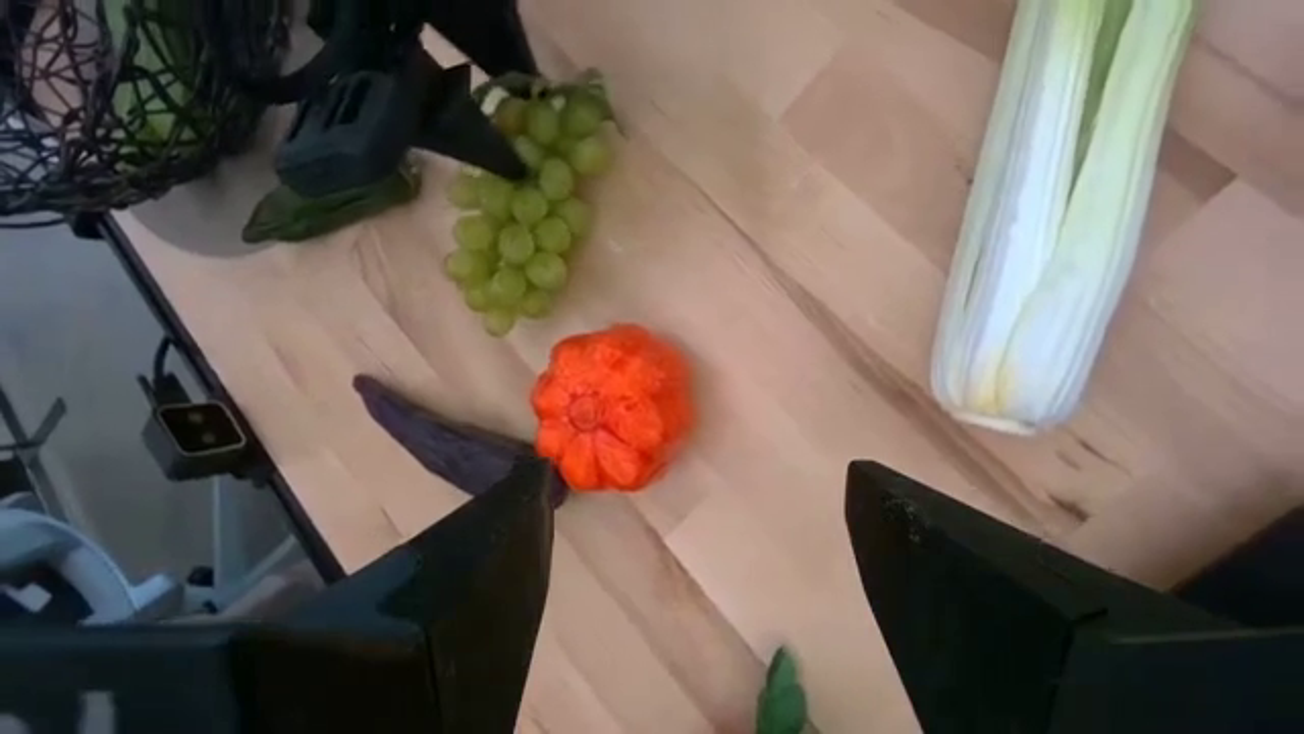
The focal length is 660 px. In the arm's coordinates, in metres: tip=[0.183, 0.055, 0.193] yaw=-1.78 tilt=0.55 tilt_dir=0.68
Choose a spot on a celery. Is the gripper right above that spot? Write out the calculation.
Celery: pixel (1060, 204)
Going straight down, the gripper lands at: (868, 405)
Gap right in the image ≈ 0.069 m
Gap up in the image ≈ 0.074 m
Image right, in the arm's axes = (cos(yaw), sin(yaw)) = (cos(-1.78), sin(-1.78)) = (-0.208, -0.978)
Image up, in the arm's axes = (-sin(yaw), cos(yaw)) = (0.978, -0.208)
Move = gap right * image right + gap up * image up = 0.069 * (-0.208, -0.978) + 0.074 * (0.978, -0.208) = (0.058, -0.083) m
Target = tip + move = (0.183, 0.055) + (0.058, -0.083) = (0.241, -0.028) m
Length of the move = sqrt(0.058^2 + (-0.083)^2) = 0.101 m
Lined up (within 0.02 m)? 0.101 >= 0.02, so no
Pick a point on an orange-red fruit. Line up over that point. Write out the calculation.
Orange-red fruit: pixel (606, 404)
Going straight down, the gripper lands at: (868, 405)
Gap right in the image ≈ -0.102 m
Gap up in the image ≈ 0.001 m
Image right, in the arm's axes = (cos(yaw), sin(yaw)) = (cos(-1.78), sin(-1.78)) = (-0.208, -0.978)
Image up, in the arm's axes = (-sin(yaw), cos(yaw)) = (0.978, -0.208)
Move = gap right * image right + gap up * image up = -0.102 * (-0.208, -0.978) + 0.001 * (0.978, -0.208) = (0.022, 0.100) m
Target = tip + move = (0.183, 0.055) + (0.022, 0.100) = (0.205, 0.155) m
Length of the move = sqrt(0.022^2 + 0.100^2) = 0.102 m
Lined up before moving (within 0.02 m)? 0.102 >= 0.02, so no
